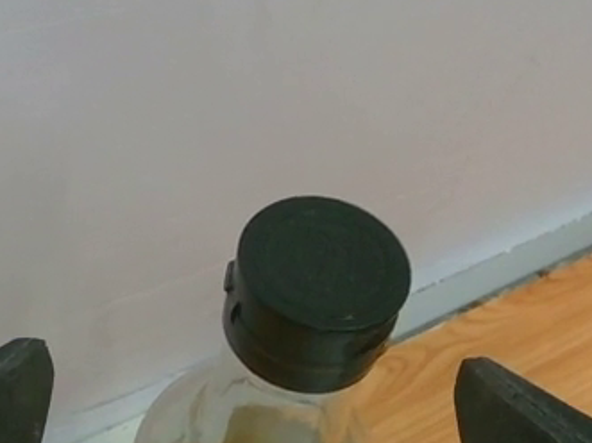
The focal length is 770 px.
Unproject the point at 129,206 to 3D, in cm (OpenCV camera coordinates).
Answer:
(-6.1, -0.5, 27.9)

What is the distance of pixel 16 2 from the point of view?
0.655 feet

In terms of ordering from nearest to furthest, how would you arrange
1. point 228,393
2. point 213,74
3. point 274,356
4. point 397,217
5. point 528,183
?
point 274,356 → point 228,393 → point 213,74 → point 397,217 → point 528,183

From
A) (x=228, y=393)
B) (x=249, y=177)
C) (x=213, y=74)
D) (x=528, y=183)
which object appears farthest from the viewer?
(x=528, y=183)

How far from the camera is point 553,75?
39.5 centimetres

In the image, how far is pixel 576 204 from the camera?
544 mm

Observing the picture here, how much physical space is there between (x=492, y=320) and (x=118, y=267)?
250mm

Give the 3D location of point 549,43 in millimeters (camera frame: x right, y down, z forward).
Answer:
(117, -82, 371)

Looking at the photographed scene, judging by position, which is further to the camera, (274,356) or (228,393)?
(228,393)

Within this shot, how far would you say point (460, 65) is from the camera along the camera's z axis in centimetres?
33.9

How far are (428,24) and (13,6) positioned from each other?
165 mm

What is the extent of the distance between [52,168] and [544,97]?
263 mm

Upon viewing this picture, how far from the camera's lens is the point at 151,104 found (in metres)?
0.25

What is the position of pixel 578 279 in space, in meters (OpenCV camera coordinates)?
(0.178, 0.037, 0.498)

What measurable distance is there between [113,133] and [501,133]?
227 millimetres

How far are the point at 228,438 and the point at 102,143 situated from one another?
119 millimetres

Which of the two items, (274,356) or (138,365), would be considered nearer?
(274,356)

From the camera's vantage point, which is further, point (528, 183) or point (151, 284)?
point (528, 183)

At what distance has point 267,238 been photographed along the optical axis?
0.450 ft

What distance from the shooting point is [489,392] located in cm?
13.0

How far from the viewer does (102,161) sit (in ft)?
0.84

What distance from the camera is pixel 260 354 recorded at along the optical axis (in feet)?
0.45

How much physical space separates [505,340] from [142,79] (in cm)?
29.4
